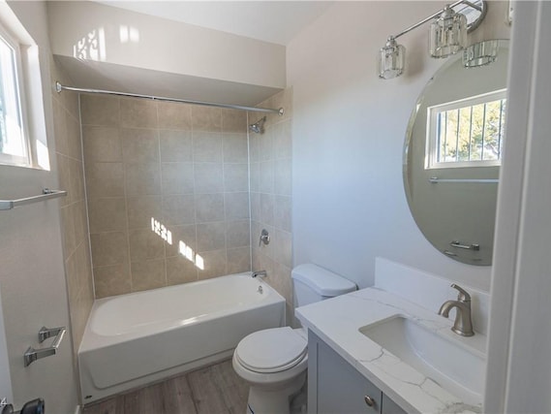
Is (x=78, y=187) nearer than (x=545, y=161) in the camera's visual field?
No

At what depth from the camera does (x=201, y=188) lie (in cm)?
266

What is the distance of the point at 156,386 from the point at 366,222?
189 cm

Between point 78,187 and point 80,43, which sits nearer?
point 80,43

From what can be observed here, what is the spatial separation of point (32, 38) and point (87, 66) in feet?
1.52

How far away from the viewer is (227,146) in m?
2.73

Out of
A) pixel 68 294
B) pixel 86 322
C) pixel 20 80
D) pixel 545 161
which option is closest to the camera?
pixel 545 161

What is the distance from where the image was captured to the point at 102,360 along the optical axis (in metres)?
1.67

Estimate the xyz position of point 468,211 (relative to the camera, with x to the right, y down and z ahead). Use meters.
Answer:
(0.77, 0.02, 1.08)

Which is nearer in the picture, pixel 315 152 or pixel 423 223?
pixel 423 223

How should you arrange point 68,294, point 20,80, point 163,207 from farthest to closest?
point 163,207, point 68,294, point 20,80

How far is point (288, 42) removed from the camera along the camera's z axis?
2012 mm

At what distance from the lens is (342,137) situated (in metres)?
1.59

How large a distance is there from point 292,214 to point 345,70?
3.53ft

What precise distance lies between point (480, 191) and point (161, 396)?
2.23 m

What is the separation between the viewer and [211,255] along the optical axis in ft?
9.09

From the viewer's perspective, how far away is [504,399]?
34 centimetres

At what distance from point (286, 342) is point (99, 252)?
1838 millimetres

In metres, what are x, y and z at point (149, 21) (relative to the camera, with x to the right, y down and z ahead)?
(-0.81, -1.19, 1.61)

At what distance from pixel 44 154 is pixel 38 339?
0.85 meters

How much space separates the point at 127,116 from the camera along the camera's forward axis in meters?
2.27

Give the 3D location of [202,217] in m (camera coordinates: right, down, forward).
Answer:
(-0.77, 0.11, 2.70)

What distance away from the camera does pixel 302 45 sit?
188cm
